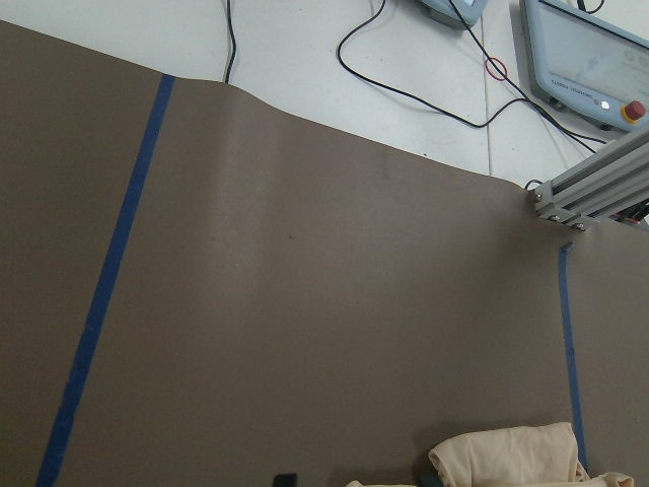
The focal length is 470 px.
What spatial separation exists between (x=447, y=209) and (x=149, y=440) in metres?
0.311

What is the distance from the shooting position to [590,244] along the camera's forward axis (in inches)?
19.63

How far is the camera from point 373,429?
0.341m

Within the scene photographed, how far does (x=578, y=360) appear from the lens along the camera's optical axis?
0.436 m

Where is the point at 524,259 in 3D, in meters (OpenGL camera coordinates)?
(0.193, -0.012, -0.455)

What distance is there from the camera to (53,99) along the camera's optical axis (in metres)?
0.341

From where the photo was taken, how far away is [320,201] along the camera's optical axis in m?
0.395

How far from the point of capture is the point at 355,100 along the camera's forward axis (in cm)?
59.2

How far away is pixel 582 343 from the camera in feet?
1.460

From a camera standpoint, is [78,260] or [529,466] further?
[529,466]

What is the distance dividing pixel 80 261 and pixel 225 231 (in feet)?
0.325

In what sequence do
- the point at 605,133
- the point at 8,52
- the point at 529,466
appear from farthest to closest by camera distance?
the point at 605,133 → the point at 529,466 → the point at 8,52

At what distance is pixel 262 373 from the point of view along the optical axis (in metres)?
0.327

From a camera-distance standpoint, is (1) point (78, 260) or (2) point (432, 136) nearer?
(1) point (78, 260)

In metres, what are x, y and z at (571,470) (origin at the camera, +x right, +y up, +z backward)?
(0.204, -0.185, -0.388)

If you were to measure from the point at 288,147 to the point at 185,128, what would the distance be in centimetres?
8.5

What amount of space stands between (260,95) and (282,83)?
37mm

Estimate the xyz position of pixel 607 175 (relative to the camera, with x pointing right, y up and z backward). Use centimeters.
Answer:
(24.5, 6.2, -40.8)

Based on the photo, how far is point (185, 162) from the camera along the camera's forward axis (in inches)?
14.24

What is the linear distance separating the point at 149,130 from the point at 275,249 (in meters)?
0.132

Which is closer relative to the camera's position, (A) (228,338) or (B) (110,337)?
(B) (110,337)

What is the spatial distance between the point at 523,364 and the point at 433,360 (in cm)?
9.2

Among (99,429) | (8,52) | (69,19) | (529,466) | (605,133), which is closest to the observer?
(99,429)
